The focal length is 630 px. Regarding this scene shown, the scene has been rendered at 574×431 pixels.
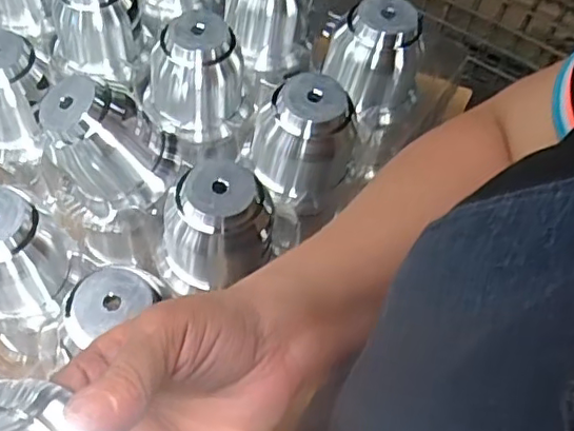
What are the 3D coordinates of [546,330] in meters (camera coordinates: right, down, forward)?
(0.074, 0.034, 0.197)

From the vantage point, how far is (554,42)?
146.8 centimetres

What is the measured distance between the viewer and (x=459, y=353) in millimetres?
210

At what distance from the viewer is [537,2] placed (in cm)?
144.5

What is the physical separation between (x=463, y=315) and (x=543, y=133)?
0.489 feet

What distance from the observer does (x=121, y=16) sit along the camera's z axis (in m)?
0.536

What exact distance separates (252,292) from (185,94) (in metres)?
0.274

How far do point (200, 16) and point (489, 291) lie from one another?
0.358 m

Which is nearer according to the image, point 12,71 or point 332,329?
point 332,329

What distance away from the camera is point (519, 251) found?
21.2 cm

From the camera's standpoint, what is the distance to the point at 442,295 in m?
0.225

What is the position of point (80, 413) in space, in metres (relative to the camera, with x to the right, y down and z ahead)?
(-0.067, 0.065, 0.195)

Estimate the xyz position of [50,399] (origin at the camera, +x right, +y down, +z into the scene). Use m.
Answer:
(-0.085, 0.066, 0.213)

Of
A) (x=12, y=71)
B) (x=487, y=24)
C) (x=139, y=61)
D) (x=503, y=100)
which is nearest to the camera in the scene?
(x=503, y=100)

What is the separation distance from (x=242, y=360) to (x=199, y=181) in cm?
18.6

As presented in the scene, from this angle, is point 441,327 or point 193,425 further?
point 193,425

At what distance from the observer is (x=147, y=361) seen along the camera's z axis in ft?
0.716

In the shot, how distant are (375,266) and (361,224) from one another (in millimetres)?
34

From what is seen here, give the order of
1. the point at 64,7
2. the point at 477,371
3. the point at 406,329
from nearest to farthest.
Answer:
1. the point at 477,371
2. the point at 406,329
3. the point at 64,7

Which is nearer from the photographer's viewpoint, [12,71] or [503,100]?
[503,100]

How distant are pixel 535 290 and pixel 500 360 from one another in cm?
2.4

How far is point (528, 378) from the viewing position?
0.634 feet

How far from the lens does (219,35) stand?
494 mm
